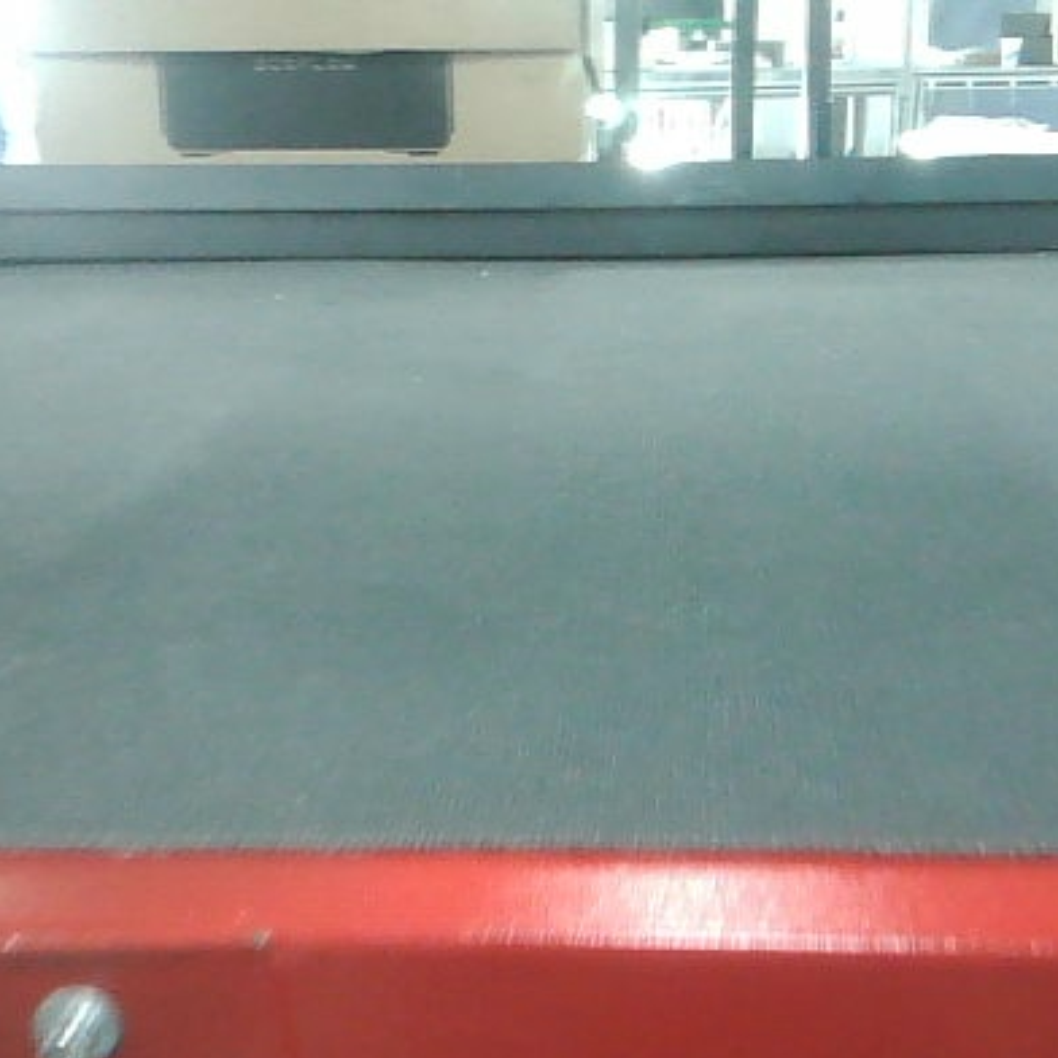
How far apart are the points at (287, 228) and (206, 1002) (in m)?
0.986
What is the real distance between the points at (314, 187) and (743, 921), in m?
0.996
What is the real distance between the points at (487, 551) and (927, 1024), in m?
0.284
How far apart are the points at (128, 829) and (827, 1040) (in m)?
0.182
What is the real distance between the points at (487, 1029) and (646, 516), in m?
0.295
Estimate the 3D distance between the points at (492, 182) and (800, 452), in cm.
61.4
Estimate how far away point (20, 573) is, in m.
0.508
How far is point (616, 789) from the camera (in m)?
0.356
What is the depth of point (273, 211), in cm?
116.0
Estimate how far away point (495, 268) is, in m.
1.136
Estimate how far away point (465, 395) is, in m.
0.749
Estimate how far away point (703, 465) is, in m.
0.629
